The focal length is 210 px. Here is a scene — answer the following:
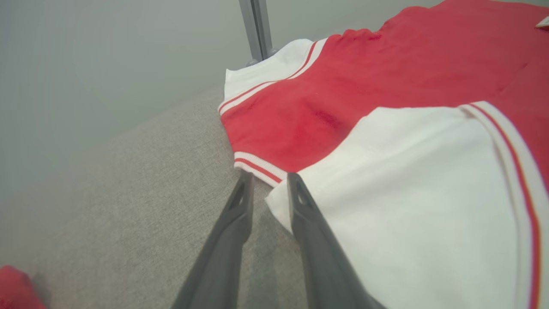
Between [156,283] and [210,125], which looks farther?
[210,125]

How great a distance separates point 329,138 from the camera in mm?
147

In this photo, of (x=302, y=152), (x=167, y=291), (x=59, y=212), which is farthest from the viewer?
(x=59, y=212)

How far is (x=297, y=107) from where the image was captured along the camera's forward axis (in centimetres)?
16.5

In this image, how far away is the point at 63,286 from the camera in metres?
0.121

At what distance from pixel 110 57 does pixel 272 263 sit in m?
0.510

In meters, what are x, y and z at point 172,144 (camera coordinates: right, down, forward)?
(-0.096, -0.020, 0.196)

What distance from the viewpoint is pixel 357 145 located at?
125 mm

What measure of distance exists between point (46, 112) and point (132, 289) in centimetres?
50.4

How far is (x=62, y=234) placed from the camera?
147 mm

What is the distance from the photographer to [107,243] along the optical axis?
136 mm

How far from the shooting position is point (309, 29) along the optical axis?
1.954ft

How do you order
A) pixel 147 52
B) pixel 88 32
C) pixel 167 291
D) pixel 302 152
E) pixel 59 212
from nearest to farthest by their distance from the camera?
pixel 167 291, pixel 302 152, pixel 59 212, pixel 88 32, pixel 147 52

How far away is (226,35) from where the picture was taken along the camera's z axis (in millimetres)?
488

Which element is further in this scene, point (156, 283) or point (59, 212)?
point (59, 212)

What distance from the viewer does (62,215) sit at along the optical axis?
6.31 inches

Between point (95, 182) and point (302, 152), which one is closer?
point (302, 152)

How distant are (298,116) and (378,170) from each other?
72 millimetres

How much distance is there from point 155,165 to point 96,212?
5.4cm

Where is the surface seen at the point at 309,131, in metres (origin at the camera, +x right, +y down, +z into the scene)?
(0.024, -0.025, 0.152)

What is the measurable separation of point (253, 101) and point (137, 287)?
0.503 feet

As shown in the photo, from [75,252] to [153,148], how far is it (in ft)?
0.330

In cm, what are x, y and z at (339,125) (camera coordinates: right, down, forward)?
(4.5, -2.8, 15.0)
